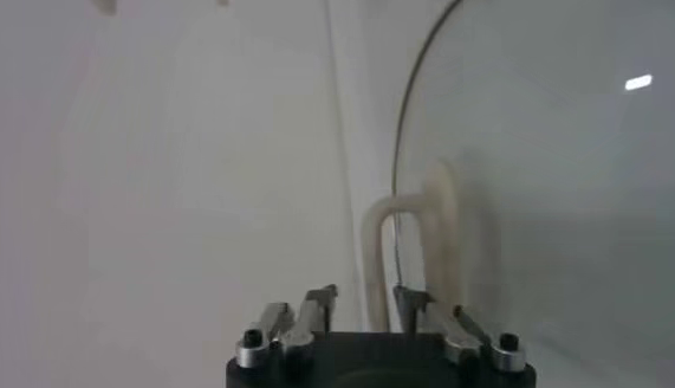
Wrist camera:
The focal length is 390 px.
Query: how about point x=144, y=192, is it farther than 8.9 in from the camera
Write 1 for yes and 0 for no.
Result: 1
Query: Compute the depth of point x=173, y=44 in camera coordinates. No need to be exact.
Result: 19 in.
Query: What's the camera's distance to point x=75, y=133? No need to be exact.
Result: 19 in.
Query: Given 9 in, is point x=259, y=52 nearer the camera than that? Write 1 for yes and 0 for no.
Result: 0
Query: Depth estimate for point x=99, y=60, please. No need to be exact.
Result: 19 in.
